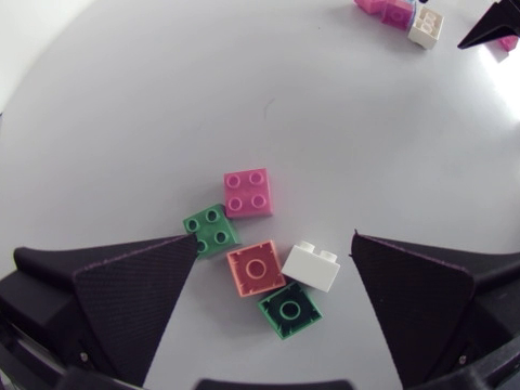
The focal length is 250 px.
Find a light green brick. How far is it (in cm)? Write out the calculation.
Pixel: (211, 230)
Edge pixels: (201, 211), (220, 254)
Apparent size = √((220 − 201)² + (254 − 211)²) = 47 px
Physical size ≈ 3.2 cm
Depth = focal length × physical size / apparent size = 250 × 3.2 / 47 = 17.0 cm
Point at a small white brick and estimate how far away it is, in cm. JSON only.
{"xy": [312, 265], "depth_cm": 13.9}
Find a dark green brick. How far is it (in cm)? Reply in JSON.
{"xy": [288, 310], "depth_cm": 14.4}
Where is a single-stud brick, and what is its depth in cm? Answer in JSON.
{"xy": [255, 269], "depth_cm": 15.4}
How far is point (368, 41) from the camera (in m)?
0.218
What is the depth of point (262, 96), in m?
0.210
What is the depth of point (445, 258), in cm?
5.2
